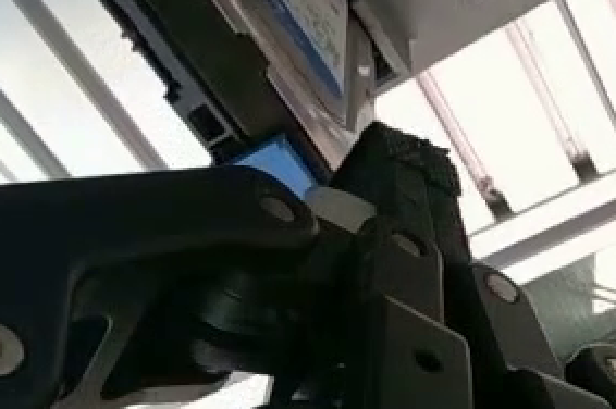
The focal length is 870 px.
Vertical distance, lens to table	0.329 m
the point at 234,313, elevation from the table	0.244 m
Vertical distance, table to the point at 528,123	0.000 m
